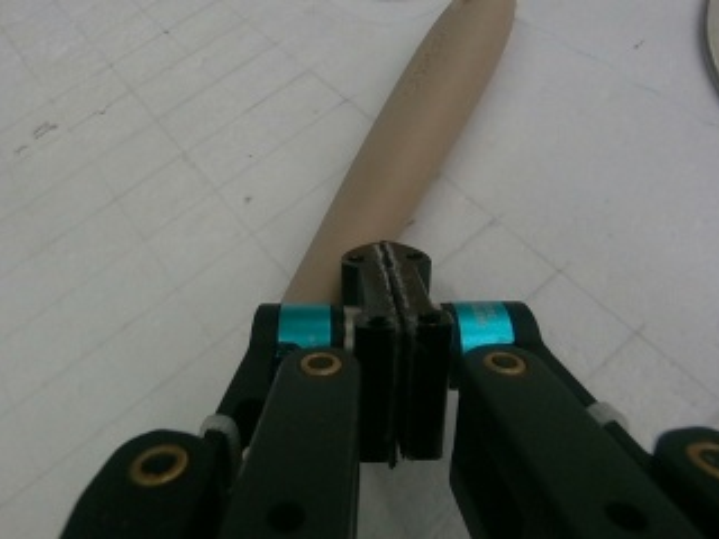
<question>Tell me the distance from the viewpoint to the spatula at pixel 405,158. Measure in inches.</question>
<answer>3.9 in</answer>
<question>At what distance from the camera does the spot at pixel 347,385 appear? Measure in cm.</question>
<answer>6.2 cm</answer>
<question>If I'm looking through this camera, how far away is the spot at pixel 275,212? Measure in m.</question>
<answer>0.129 m</answer>
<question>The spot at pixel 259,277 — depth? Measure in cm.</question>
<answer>12.1 cm</answer>
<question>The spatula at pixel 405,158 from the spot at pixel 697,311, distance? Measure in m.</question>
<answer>0.069 m</answer>
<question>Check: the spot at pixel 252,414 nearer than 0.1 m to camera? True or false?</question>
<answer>true</answer>
